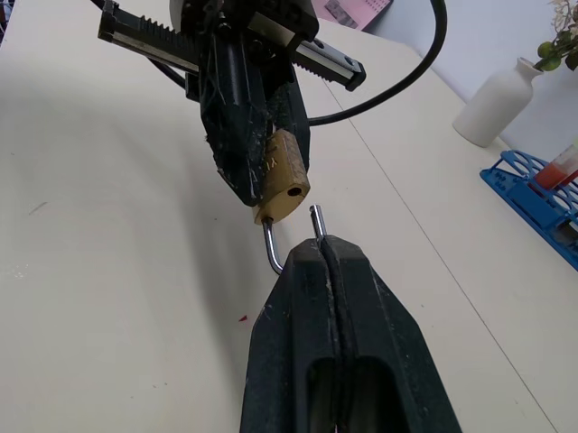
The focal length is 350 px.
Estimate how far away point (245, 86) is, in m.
0.125
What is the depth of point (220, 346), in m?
0.216
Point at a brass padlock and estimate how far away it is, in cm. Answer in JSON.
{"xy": [285, 182], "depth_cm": 11.3}
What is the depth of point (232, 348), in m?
0.218
